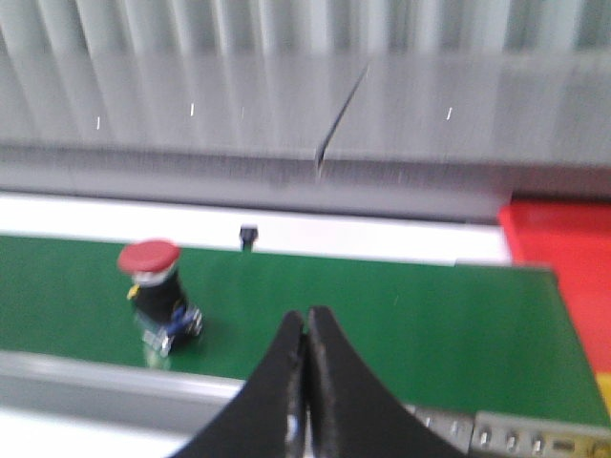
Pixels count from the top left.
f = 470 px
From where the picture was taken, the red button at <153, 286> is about 30.1 cm away.
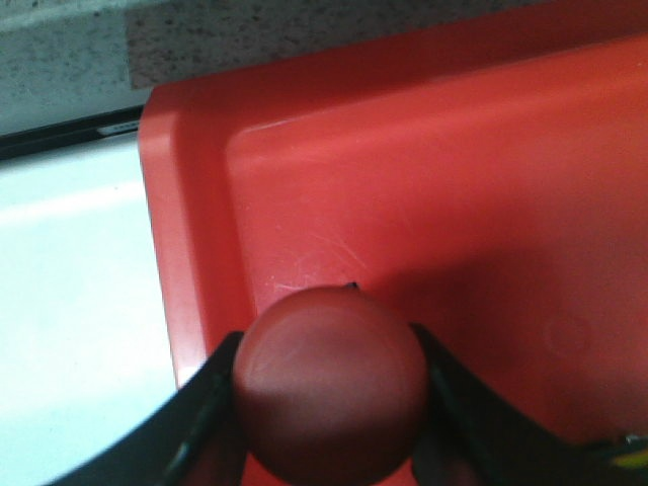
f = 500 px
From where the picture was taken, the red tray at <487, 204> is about 19.4 cm away.
